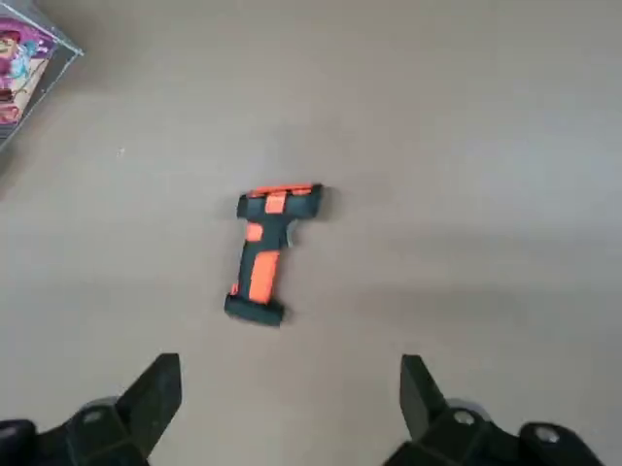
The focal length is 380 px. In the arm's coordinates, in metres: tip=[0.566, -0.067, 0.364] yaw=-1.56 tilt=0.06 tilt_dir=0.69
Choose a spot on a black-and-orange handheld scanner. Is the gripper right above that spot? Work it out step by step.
Black-and-orange handheld scanner: at (262, 254)
Spot straight below the gripper: (320, 253)
Offset right in the image ≈ -0.076 m
Offset up in the image ≈ 0.001 m
Image right, in the arm's axes = (cos(yaw), sin(yaw)) = (cos(-1.56), sin(-1.56)) = (0.011, -1.000)
Image up, in the arm's axes = (-sin(yaw), cos(yaw)) = (1.000, 0.011)
Move = offset right * image right + offset up * image up = -0.076 * (0.011, -1.000) + 0.001 * (1.000, 0.011) = (0.000, 0.076) m
Goal = tip + move = (0.566, -0.067) + (0.000, 0.076) = (0.566, 0.009) m
Length of the move = sqrt(0.000^2 + 0.076^2) = 0.076 m
Lined up (within 0.02 m)? 0.076 >= 0.02, so no
